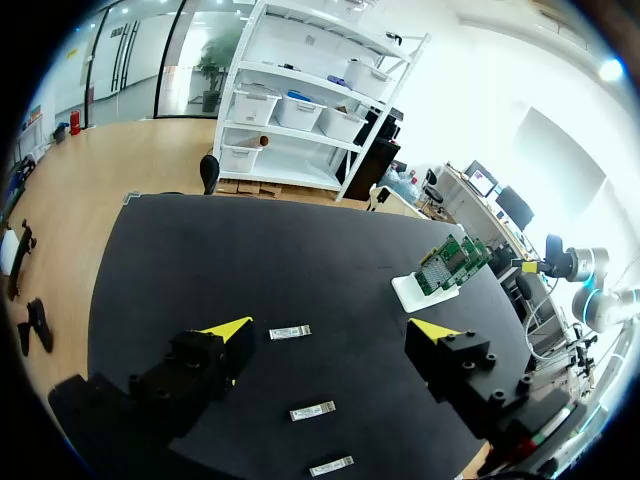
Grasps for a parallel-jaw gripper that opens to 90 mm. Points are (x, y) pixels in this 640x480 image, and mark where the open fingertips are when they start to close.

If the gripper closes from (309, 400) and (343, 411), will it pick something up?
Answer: No

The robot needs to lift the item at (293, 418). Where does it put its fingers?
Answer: [[307, 398], [315, 423]]

